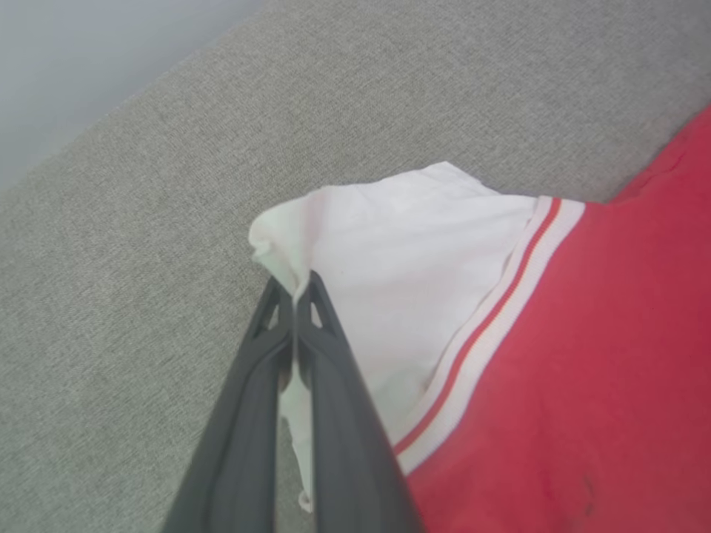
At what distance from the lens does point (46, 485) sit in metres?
0.140

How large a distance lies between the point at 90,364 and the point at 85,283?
4.0 centimetres

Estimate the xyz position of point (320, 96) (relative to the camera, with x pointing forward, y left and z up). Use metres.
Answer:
(0.196, 0.019, 0.094)

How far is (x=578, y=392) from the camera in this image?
6.33 inches

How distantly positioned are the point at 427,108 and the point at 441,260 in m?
0.085

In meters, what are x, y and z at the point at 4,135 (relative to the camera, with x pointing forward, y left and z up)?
(0.295, 0.336, 0.126)

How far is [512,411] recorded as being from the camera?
15.7 centimetres

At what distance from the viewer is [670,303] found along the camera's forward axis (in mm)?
172

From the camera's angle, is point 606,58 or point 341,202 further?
point 606,58

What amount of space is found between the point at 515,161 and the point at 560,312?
7.5 cm

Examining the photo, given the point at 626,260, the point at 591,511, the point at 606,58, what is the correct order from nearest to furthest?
the point at 591,511 → the point at 626,260 → the point at 606,58

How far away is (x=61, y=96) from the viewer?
303mm

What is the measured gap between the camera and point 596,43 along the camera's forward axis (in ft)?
0.686

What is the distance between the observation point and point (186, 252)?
0.169 meters

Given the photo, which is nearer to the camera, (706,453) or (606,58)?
(706,453)

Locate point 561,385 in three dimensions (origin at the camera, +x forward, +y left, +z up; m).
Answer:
(0.162, -0.086, -0.050)

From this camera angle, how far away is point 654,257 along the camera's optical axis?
17.6cm

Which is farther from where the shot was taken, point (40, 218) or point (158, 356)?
point (40, 218)

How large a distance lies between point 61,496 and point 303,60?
0.250m

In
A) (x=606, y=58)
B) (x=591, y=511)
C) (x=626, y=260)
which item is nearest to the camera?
(x=591, y=511)

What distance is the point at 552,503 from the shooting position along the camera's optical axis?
149mm

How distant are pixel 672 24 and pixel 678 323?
17.9 cm

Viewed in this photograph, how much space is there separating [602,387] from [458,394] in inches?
2.39
